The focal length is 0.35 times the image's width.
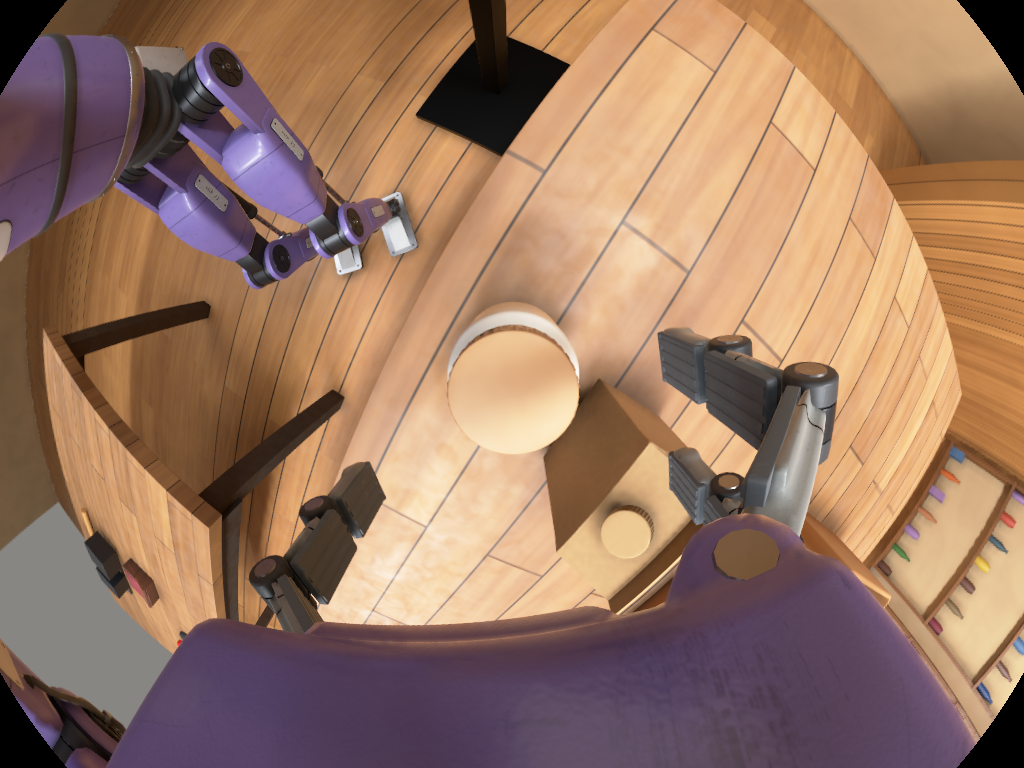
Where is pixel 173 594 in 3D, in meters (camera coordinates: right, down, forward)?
(-1.044, 0.649, 0.588)

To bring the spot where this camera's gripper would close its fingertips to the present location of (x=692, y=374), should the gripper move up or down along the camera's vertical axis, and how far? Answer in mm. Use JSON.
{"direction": "up", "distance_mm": 32}

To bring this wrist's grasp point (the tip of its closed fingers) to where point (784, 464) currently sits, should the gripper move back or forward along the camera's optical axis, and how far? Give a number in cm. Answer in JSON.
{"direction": "back", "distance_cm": 10.4}

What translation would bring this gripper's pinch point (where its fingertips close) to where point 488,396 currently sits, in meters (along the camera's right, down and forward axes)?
(-0.016, -0.021, 0.058)

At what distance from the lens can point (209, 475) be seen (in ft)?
4.53

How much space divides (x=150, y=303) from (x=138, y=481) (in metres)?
1.35

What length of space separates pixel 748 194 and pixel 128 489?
126.2 cm

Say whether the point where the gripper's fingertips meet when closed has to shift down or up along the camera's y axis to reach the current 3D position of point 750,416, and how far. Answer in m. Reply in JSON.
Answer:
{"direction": "up", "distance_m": 0.021}

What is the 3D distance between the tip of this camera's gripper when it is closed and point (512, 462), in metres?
0.21

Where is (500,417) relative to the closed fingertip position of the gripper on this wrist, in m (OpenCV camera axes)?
(-0.009, -0.009, 0.062)

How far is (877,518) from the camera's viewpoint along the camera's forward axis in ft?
1.35

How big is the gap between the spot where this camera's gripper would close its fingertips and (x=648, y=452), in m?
0.09

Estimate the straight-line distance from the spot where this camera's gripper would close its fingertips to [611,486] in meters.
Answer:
0.09

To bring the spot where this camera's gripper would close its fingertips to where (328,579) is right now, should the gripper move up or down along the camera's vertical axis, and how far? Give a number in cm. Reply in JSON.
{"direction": "down", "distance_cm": 3.7}

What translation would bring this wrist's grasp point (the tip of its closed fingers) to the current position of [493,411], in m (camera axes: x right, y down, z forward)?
(-0.013, -0.013, 0.061)

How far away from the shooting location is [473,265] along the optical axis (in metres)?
0.29

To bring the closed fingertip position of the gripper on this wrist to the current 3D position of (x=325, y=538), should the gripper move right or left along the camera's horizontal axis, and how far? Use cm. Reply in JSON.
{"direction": "left", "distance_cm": 6.5}

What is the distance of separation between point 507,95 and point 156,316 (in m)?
1.47

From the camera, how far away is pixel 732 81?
224 mm

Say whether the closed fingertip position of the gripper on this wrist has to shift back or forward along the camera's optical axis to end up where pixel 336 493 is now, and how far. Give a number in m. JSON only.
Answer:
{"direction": "back", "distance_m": 0.024}
